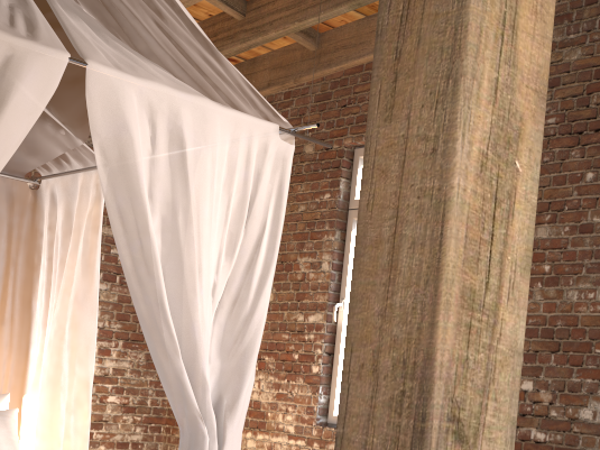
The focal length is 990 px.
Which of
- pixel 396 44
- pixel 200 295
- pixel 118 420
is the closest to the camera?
pixel 396 44

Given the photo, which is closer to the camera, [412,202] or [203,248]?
[412,202]

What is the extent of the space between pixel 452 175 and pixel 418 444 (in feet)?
1.81

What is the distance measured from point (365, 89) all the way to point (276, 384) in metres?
1.99

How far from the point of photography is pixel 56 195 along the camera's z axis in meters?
5.55

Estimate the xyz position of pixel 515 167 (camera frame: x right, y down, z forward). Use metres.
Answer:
(0.47, -0.13, 2.15)

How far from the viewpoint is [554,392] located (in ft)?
15.9

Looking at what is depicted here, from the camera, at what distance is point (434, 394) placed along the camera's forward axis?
1.95 m

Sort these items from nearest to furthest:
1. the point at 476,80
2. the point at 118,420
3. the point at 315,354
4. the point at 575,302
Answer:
the point at 476,80 < the point at 575,302 < the point at 315,354 < the point at 118,420

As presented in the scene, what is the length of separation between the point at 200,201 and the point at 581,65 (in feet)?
8.02

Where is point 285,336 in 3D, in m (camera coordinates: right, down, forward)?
(-0.10, 0.73, 6.60)

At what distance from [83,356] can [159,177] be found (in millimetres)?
1753

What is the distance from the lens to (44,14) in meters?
4.62

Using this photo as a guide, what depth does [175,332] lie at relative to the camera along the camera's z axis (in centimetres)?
356

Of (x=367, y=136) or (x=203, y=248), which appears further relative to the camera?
(x=203, y=248)

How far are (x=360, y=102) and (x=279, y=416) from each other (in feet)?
6.86

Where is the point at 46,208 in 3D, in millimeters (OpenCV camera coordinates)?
(-1343, -73, 5614)

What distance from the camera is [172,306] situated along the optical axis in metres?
3.64

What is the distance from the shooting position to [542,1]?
2.24m

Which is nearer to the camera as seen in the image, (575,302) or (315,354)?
(575,302)

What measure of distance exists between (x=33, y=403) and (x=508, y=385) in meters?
3.85

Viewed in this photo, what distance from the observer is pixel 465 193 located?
6.70ft

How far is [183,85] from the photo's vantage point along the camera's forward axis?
3782 millimetres
